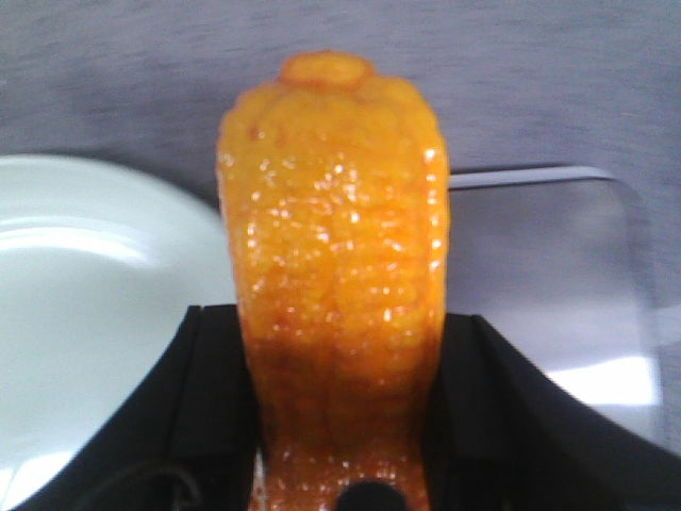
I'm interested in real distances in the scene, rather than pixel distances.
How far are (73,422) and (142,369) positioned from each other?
0.03m

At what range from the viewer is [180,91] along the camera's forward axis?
22.9 cm

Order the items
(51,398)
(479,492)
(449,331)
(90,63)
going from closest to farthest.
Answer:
1. (479,492)
2. (449,331)
3. (51,398)
4. (90,63)

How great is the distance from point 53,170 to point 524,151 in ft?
0.71

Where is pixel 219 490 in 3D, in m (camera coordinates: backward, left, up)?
(-0.076, 0.017, -0.037)

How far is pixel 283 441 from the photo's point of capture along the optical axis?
9.4cm

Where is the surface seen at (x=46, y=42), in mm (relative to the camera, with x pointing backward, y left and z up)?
(-216, 121, 78)

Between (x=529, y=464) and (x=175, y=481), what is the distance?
5.1cm

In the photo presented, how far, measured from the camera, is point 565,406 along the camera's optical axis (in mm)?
80

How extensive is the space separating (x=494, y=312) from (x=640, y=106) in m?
0.17

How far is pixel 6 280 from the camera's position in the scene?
19.3cm

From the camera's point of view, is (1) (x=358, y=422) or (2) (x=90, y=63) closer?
(1) (x=358, y=422)

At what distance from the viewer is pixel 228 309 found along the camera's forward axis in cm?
11.0

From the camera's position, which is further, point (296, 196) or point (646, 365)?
point (646, 365)

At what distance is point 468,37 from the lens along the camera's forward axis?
0.902ft

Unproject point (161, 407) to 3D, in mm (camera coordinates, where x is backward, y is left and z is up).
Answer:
(-81, 28, -27)

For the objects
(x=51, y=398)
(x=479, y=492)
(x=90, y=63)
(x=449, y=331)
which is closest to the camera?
(x=479, y=492)

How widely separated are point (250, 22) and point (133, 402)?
203mm

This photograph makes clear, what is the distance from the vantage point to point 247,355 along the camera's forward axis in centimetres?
9.3

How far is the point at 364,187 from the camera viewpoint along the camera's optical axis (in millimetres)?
85

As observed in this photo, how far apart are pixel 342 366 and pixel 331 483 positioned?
25mm

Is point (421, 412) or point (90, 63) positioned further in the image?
point (90, 63)

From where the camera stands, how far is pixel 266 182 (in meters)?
0.08
